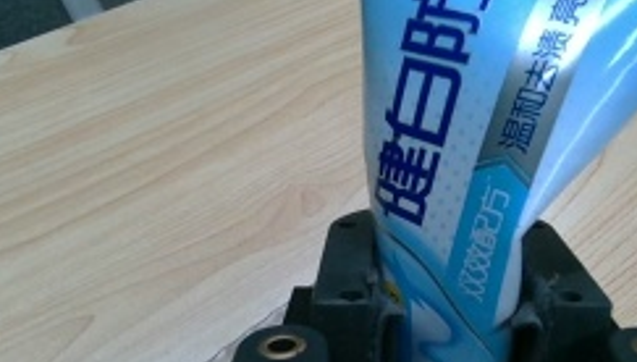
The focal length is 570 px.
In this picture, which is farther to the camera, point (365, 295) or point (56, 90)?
point (56, 90)

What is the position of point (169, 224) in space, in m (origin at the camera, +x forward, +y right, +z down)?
(0.265, -0.067, 0.020)

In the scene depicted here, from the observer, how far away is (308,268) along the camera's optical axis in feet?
0.817

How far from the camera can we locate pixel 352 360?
0.077 metres

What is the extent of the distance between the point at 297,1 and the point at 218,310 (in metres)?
0.200

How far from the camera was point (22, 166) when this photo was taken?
28.7 centimetres

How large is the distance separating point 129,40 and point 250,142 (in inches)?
4.02

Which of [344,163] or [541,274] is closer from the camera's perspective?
[541,274]

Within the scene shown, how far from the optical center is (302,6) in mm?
351

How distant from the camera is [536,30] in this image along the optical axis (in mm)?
71

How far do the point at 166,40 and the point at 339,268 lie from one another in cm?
28.0

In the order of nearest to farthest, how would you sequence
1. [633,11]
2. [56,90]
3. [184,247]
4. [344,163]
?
[633,11]
[184,247]
[344,163]
[56,90]

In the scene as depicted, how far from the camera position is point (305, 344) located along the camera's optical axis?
2.83 inches

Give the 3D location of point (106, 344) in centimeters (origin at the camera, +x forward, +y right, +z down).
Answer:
(23.3, -8.4, 6.6)

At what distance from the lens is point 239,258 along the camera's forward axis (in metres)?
0.254

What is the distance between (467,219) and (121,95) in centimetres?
26.8

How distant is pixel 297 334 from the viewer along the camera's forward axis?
0.074m

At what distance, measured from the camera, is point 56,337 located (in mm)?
236

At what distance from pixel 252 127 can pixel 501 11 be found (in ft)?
0.759

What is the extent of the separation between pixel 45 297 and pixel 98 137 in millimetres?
86

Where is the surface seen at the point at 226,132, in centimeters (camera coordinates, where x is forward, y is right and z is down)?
(29.6, -4.5, -2.4)

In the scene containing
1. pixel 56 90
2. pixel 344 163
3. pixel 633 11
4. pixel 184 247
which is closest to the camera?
pixel 633 11

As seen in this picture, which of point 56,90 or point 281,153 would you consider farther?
point 56,90
